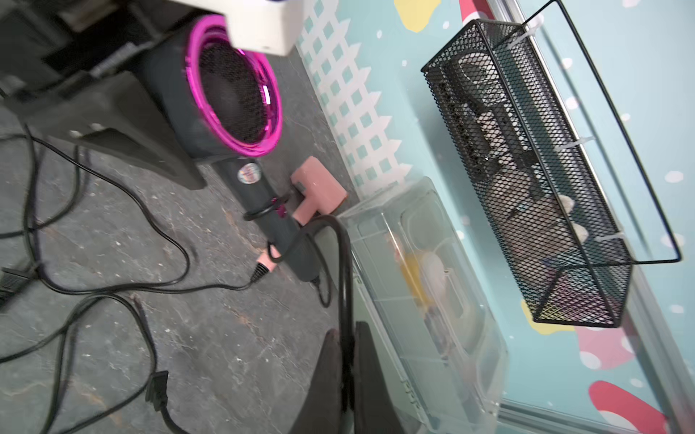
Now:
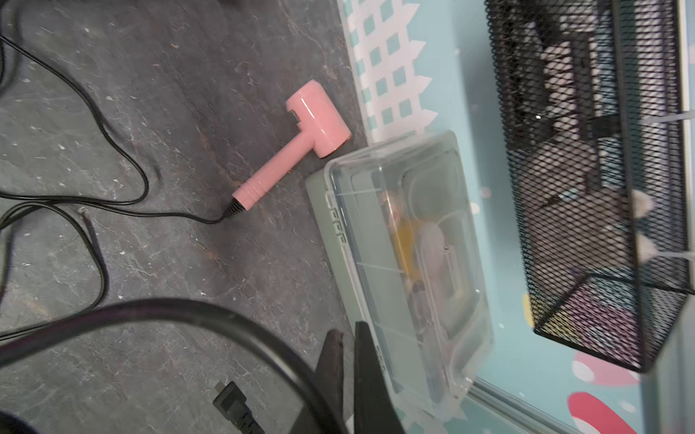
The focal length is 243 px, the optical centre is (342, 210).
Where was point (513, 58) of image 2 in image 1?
[460, 124]
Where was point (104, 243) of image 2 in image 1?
[152, 324]
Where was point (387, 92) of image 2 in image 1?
[368, 155]
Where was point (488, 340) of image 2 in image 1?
[504, 352]
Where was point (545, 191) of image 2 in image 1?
[506, 207]
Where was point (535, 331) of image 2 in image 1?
[535, 320]
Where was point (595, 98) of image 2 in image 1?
[520, 139]
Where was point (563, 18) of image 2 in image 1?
[484, 97]
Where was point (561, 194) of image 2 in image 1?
[518, 207]
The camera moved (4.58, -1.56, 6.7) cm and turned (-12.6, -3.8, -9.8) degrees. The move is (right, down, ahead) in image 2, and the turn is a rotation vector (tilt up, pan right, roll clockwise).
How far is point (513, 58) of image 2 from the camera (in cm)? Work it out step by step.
Match in image 1: (460, 124)
Lens distortion: small, but non-square pixels can throw off triangulation
Depth by eye ≈ 21.9 cm
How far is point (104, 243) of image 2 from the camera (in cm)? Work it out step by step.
Match in image 1: (152, 324)
Lens distortion: small
Without the rotation = (152, 324) rotated by (12.6, 3.8, 9.8) degrees = (176, 232)
Disparity in x = 176 − 104 = 72 px
Pixels from centre = 176 − 342 = -166 px
Depth = (focal length × move right − pixels from centre × move ahead) ÷ disparity = (243 × 4.58 − (-166) × 6.7) ÷ 72 = (1112.94 − (-1112.2)) ÷ 72 = 2225.14 ÷ 72 = 30.9 cm
